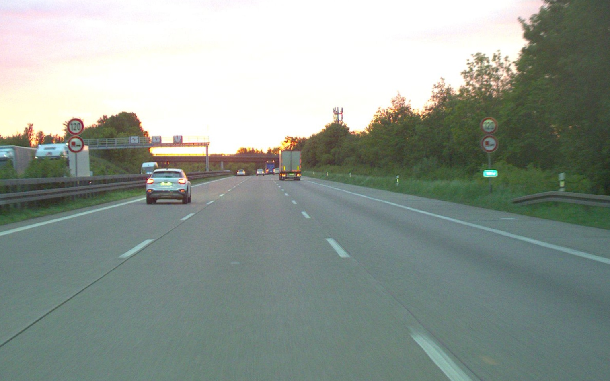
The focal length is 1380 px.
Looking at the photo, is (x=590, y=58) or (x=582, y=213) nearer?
(x=582, y=213)

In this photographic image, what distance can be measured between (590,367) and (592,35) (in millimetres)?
40371

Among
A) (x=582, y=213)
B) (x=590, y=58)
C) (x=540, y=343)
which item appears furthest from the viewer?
(x=590, y=58)

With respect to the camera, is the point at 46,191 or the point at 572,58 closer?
the point at 46,191

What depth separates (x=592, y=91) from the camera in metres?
54.3

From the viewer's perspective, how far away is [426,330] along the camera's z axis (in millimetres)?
13122

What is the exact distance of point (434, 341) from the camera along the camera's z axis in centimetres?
1224

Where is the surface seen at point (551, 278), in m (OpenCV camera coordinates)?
(3.40, 1.21, 19.09)

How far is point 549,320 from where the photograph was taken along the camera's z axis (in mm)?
13886

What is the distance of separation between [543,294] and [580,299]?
69 centimetres

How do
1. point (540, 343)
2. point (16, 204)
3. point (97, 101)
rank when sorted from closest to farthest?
point (540, 343) < point (16, 204) < point (97, 101)

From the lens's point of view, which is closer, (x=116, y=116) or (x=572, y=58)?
(x=572, y=58)

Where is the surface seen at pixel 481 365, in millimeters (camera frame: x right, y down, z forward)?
(1378, 1356, 10782)

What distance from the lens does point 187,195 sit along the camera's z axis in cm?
5638

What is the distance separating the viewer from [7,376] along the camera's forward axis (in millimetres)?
10093

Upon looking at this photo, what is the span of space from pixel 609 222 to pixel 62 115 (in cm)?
2983

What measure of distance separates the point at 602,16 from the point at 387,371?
4053 centimetres

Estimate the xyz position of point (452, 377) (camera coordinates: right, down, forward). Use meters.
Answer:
(1.08, 1.36, 10.11)

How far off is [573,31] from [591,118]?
4.06 m

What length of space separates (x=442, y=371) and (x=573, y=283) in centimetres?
809

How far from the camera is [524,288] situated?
17.6 m

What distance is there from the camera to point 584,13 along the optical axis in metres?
49.9

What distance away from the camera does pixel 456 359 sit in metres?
11.1
